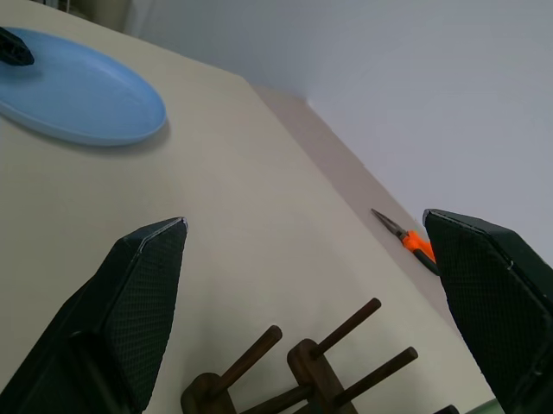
From this vantage point, how far off is pixel (104, 276)?

66 millimeters.

please estimate depth for pixel (54, 42)

Somewhere near 394 millimeters.

Next, the distance between pixel (54, 42) and pixel (104, 276).

Roughly 446 millimeters.

Of pixel (324, 145) and pixel (521, 397), which lies nearer to the camera?

The nearer one is pixel (521, 397).

